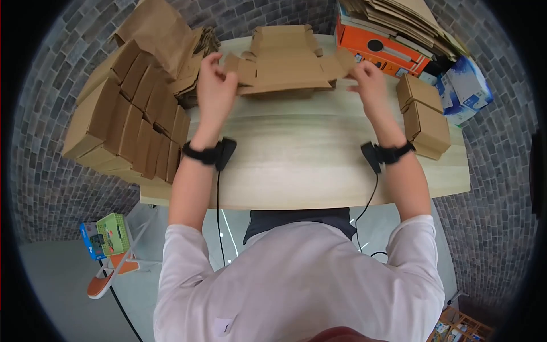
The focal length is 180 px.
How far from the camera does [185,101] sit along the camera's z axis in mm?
419

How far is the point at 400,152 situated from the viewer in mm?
272

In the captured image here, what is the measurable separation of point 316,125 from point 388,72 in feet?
1.132

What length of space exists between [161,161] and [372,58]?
0.657 metres

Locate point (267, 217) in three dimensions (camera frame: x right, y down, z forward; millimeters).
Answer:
(-25, 134, 531)

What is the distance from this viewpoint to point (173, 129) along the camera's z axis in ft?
1.237

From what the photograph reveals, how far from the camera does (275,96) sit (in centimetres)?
42.8

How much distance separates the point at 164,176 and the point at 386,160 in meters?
0.484

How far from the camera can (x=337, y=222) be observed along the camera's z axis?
50.8cm

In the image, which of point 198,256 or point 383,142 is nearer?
point 198,256

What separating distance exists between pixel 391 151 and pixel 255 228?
0.446 meters

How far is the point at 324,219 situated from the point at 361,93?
1.202ft

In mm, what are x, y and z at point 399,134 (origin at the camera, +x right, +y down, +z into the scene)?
(228, -72, 259)

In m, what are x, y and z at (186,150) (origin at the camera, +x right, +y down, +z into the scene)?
(-0.166, -0.045, 0.294)

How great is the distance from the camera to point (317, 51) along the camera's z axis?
1.178 ft

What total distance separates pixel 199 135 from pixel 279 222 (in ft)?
1.109

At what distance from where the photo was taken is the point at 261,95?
429 millimetres

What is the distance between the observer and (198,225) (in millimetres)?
336

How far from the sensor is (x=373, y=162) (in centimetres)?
33.5

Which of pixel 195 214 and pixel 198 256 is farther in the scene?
pixel 195 214
